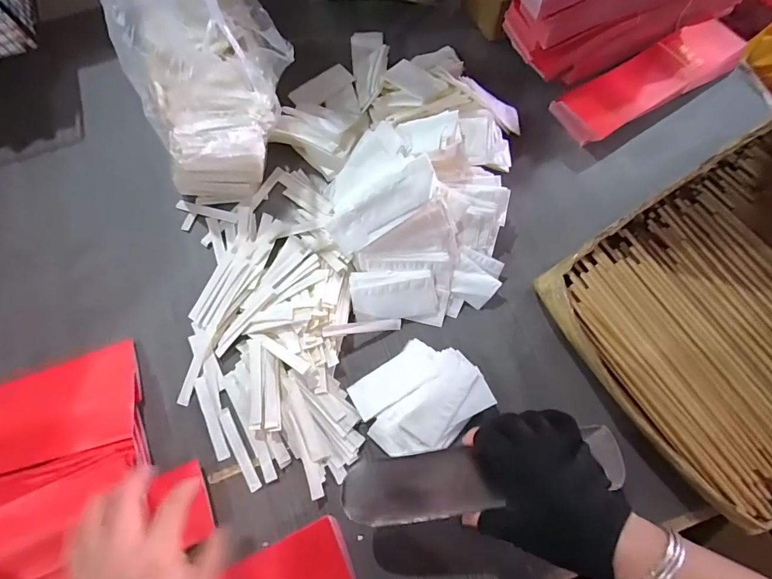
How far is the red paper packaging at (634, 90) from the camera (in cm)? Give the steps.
Opposite edges: (562, 125), (735, 33)
True size ≈ 27.4 cm
Size in pixels = √((735 - 562)² + (125 - 33)²) = 196 px
Focal length ≈ 410 px
Distance = focal length · true size / size in pixels = 410 · 27.4 / 196 = 57.3 cm
